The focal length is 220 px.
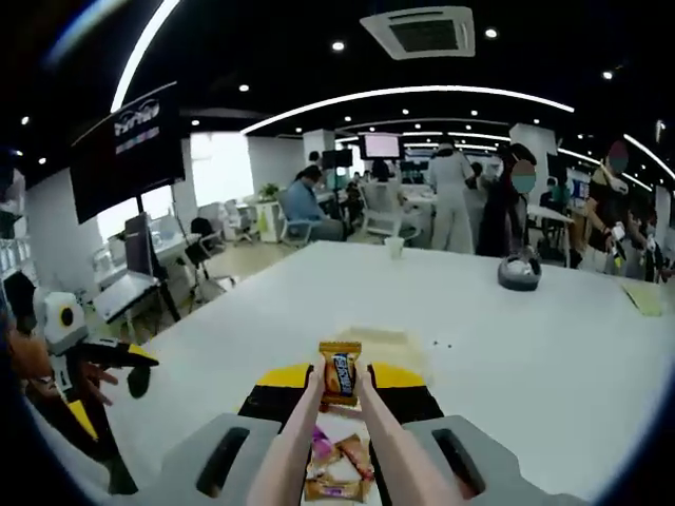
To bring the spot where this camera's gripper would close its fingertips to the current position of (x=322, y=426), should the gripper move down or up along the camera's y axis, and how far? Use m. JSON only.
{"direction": "down", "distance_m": 0.204}

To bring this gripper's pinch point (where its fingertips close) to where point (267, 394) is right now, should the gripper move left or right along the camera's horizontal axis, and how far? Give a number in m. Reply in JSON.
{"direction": "left", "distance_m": 0.040}

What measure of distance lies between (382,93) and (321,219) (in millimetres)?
2645

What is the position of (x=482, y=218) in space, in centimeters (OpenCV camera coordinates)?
(74.4, -22.3, 99.7)

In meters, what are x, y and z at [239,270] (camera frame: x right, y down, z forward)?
(-1.403, 0.132, 2.865)

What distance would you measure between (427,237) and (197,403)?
2470mm

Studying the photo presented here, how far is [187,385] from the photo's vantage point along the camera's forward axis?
13.11 inches

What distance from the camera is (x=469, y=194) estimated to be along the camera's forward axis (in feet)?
3.360

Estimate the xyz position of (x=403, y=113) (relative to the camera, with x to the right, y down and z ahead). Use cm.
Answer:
(150.4, -359.4, 442.8)

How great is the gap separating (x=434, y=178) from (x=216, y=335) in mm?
2175

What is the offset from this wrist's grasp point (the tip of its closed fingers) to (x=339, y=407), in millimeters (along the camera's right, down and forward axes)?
(-15, 186, 183)

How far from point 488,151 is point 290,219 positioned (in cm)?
558.3

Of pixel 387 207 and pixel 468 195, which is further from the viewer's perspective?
pixel 387 207

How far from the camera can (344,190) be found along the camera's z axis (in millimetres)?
4259

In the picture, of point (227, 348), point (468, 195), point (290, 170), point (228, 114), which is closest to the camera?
point (227, 348)

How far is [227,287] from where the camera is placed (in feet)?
7.633

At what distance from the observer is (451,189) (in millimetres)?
1874

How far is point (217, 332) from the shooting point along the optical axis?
51.0cm

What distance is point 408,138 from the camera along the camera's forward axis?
17.073ft

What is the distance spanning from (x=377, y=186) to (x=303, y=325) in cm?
186.2

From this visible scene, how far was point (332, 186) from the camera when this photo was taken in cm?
395.5

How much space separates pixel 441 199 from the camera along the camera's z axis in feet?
6.518

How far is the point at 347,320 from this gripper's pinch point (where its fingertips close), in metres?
0.425

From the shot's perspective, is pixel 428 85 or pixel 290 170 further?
pixel 290 170

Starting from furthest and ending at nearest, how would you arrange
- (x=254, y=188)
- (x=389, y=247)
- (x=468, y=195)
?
(x=254, y=188), (x=468, y=195), (x=389, y=247)

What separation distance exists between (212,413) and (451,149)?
7.864 ft

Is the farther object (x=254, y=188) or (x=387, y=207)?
(x=254, y=188)
